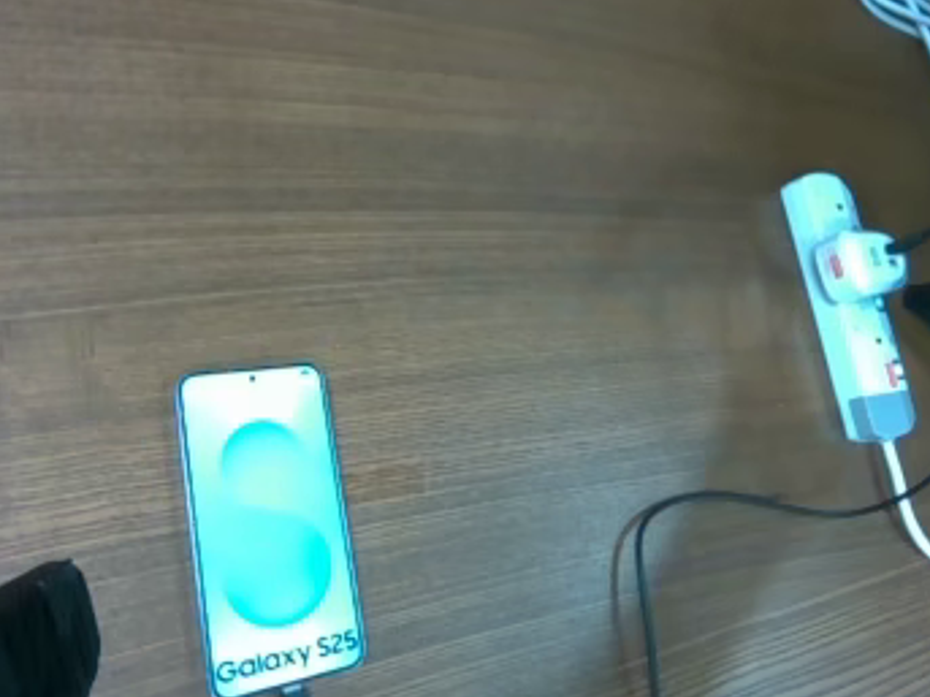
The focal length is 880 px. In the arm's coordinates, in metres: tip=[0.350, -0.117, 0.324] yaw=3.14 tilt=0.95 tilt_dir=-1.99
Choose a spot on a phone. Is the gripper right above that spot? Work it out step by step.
Phone: pixel (269, 530)
Going straight down, the gripper lands at: (129, 640)
Gap right in the image ≈ 0.052 m
Gap up in the image ≈ 0.049 m
Image right, in the arm's axes = (cos(yaw), sin(yaw)) = (cos(3.14), sin(3.14)) = (-1.000, 0.002)
Image up, in the arm's axes = (-sin(yaw), cos(yaw)) = (-0.002, -1.000)
Move = gap right × image right + gap up × image up = 0.052 × (-1.000, 0.002) + 0.049 × (-0.002, -1.000) = (-0.052, -0.049) m
Goal = tip + move = (0.350, -0.117) + (-0.052, -0.049) = (0.298, -0.166) m
Length of the move = √((-0.052)² + (-0.049)²) = 0.071 m
Lined up (within 0.02 m)? 0.071 ≥ 0.02, so no
